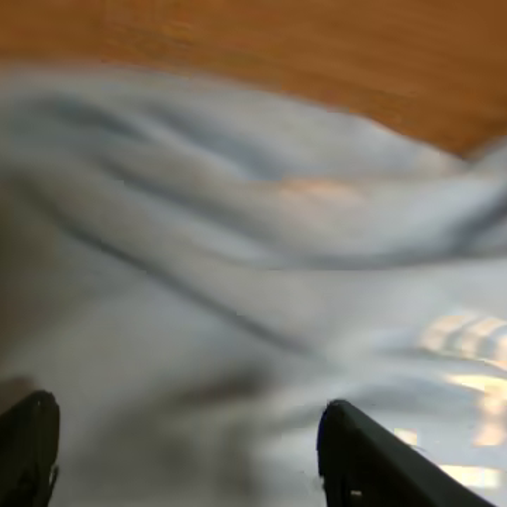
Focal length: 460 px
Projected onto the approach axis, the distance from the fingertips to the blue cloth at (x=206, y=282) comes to 3.5 cm.
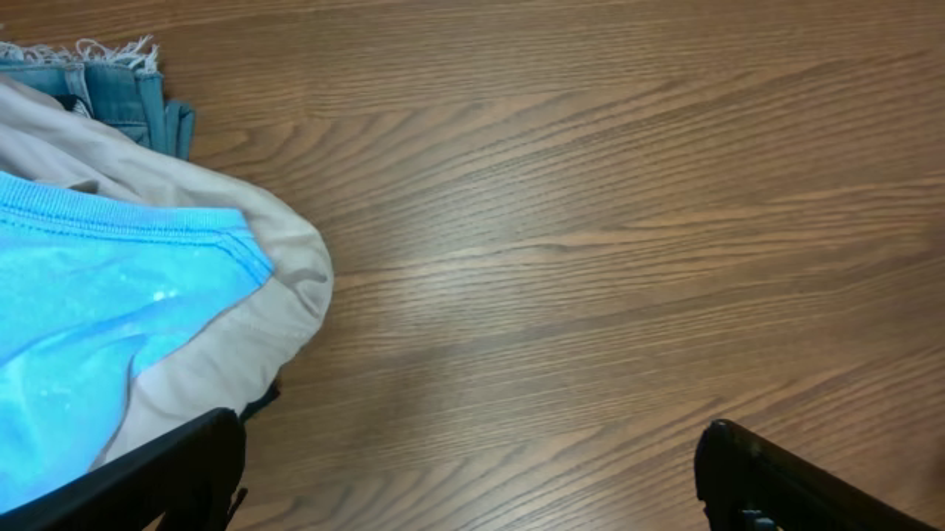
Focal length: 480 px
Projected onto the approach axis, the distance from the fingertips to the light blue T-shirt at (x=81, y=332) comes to 12.7 cm.
